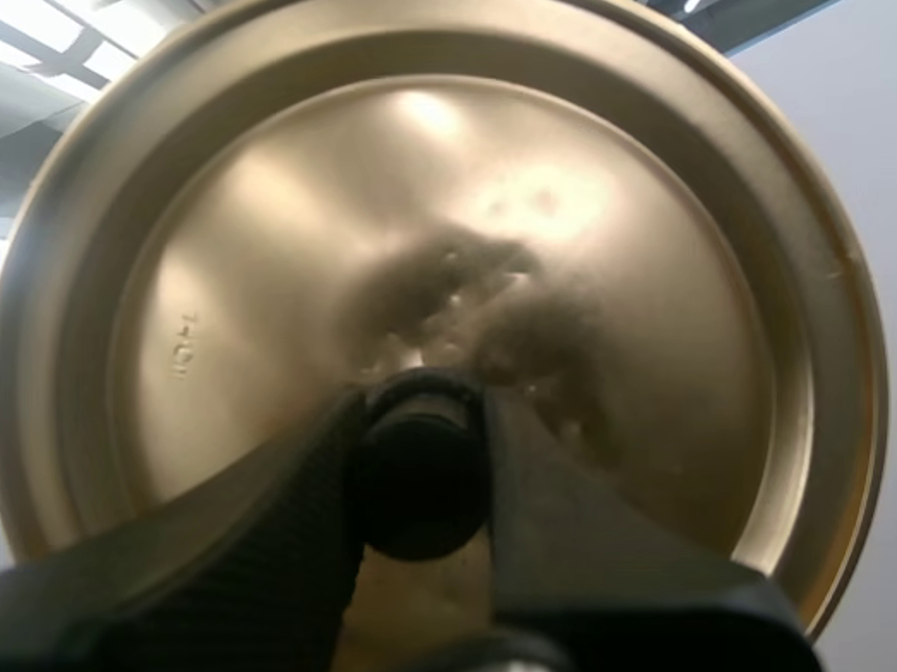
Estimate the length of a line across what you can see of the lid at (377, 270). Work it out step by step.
Physical size ≈ 16.7 cm
Edge pixels: (15, 237), (877, 316)
Size in the image = √((877 − 15)² + (316 − 237)²) = 866 px
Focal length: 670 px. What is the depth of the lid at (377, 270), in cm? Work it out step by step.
Depth = focal length × physical size / size in the image = 670 × 16.7 / 866 = 12.9 cm
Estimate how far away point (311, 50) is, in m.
0.13
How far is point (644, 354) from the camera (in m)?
0.14
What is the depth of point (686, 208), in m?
0.14
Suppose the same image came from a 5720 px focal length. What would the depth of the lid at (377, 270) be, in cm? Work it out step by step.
Depth = focal length × physical size / size in the image = 5720 × 16.7 / 866 = 110.3 cm
